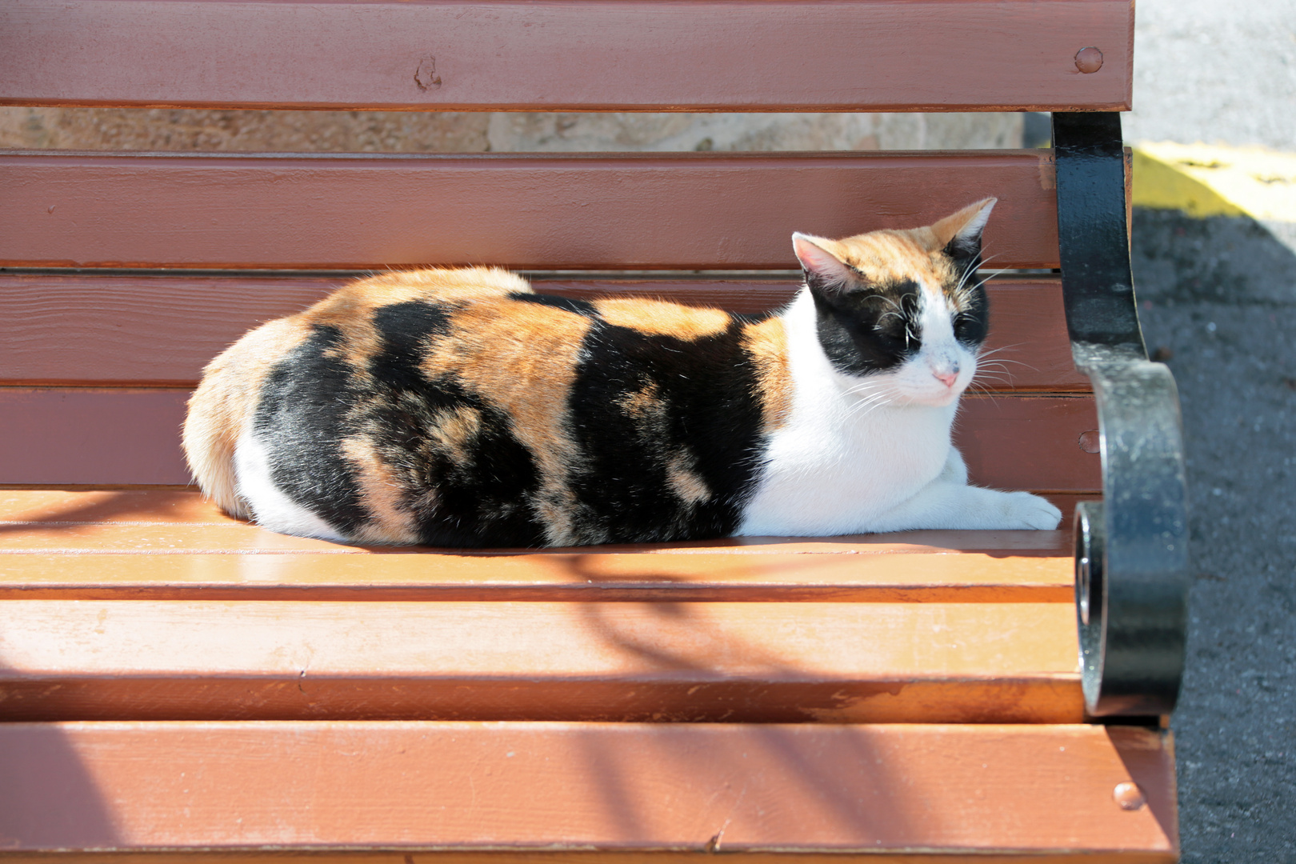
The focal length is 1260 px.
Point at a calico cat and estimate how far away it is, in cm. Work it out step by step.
Pixel: (612, 406)
Edge pixels: (184, 432), (975, 374)
Span in pixels = sqrt((975 - 184)**2 + (432 - 374)**2) = 793 px
Physical span ~ 41.0 cm
Depth = focal length * physical span / span in pixels = 1260 * 41.0 / 793 = 65.1 cm
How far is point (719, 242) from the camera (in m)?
0.711
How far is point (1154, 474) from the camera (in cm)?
47.2
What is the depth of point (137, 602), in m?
0.539
